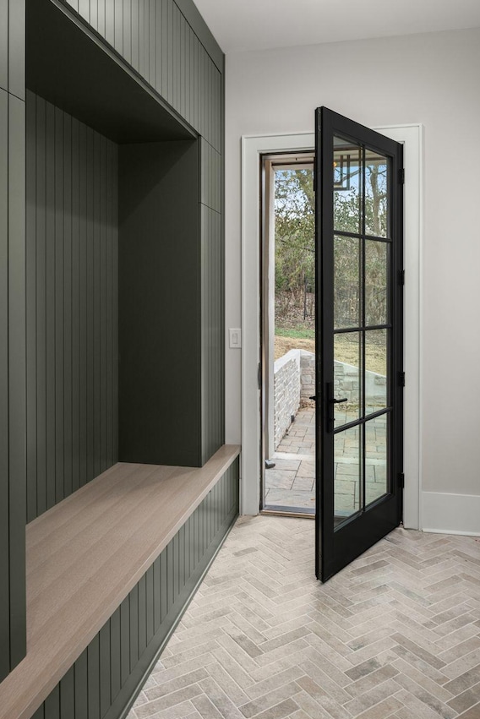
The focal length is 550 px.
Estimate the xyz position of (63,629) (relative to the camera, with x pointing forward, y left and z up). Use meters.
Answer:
(1.47, 0.47, -0.71)

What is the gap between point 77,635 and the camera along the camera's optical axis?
4.77ft

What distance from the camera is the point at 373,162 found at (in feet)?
9.56

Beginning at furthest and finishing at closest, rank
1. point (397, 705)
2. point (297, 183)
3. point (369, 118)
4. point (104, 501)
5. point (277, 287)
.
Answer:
point (277, 287), point (297, 183), point (369, 118), point (104, 501), point (397, 705)

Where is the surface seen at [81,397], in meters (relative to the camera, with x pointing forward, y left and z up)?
(2.65, 0.76, -0.18)

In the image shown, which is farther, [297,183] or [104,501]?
[297,183]

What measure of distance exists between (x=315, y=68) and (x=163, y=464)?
2443 millimetres

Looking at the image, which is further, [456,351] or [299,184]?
[299,184]

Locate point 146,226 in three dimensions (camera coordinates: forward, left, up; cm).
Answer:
(292, 50, 71)

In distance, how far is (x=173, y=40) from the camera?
95.1 inches

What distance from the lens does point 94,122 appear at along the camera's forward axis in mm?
2558

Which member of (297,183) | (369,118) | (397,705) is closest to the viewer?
(397,705)

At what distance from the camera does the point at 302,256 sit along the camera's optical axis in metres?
6.65

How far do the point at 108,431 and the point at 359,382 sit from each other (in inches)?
53.4

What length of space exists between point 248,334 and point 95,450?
1.13m

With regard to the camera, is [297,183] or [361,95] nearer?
[361,95]

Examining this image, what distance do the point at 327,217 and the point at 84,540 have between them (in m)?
1.73

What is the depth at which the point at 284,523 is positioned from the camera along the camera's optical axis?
332cm

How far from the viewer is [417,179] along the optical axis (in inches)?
122

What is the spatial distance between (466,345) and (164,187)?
1902 millimetres

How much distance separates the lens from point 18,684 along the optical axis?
1.27m

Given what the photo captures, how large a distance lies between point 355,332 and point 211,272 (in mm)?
870

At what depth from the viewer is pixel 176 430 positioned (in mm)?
2959
